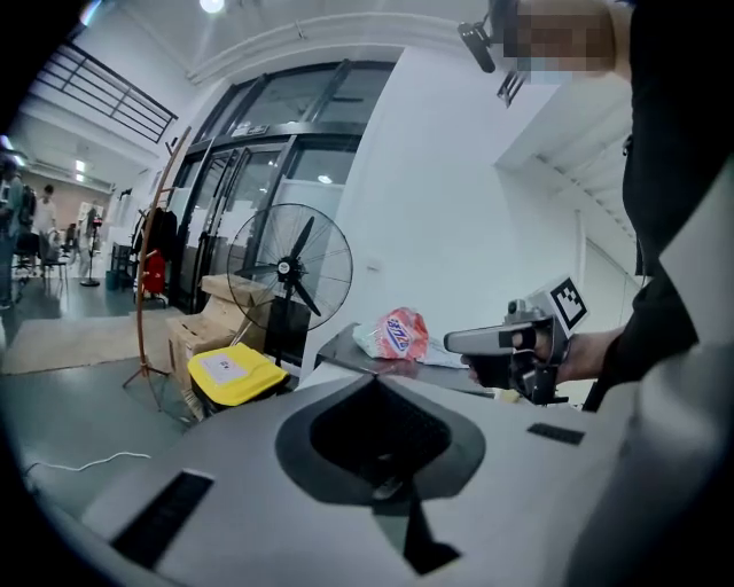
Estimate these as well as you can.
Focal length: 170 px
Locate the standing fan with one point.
294,269
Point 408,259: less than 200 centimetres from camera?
Yes
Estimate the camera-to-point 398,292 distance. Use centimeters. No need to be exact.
123 centimetres
